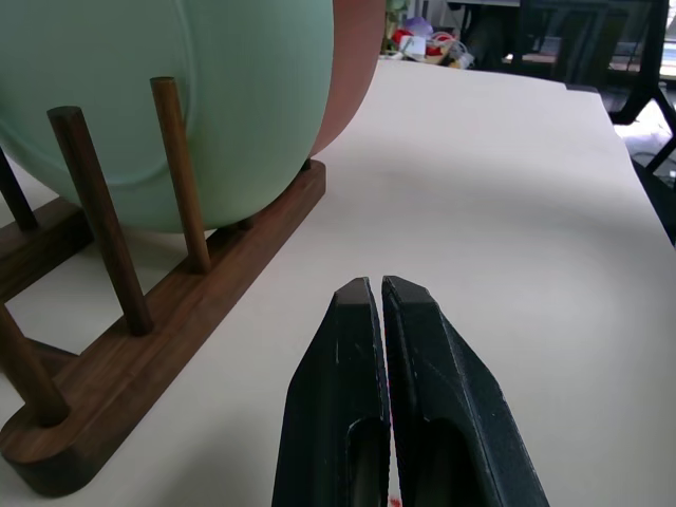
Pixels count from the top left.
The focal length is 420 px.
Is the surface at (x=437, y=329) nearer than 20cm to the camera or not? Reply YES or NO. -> YES
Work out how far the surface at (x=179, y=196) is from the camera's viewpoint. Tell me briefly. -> Around 16.3cm.
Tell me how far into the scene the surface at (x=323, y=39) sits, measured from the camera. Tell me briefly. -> Maybe 15.6cm.
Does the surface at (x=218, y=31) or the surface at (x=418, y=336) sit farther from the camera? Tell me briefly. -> The surface at (x=218, y=31) is further.
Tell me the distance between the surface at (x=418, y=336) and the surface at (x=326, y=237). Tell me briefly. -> About 17.0cm, straight-line.
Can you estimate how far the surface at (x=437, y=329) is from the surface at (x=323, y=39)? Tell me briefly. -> Around 12.7cm.
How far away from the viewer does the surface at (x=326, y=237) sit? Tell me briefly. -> Close to 24.0cm.
